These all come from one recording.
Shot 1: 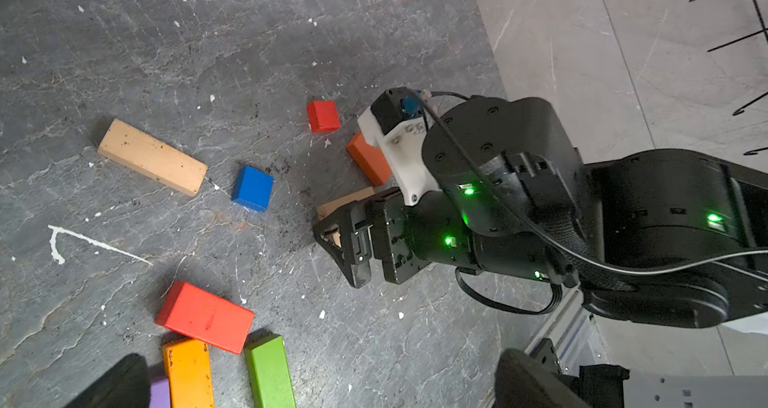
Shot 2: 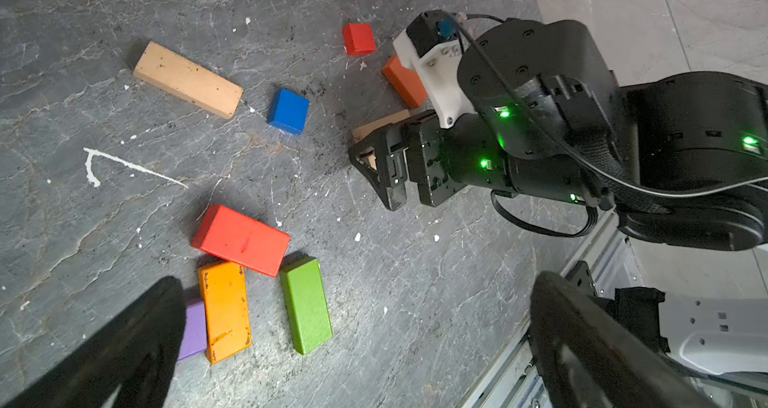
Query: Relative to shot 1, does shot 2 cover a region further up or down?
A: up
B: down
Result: B: down
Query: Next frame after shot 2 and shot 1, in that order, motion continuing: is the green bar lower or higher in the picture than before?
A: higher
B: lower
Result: B: lower
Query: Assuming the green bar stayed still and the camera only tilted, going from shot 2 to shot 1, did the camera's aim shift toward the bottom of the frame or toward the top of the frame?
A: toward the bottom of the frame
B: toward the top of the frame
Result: B: toward the top of the frame
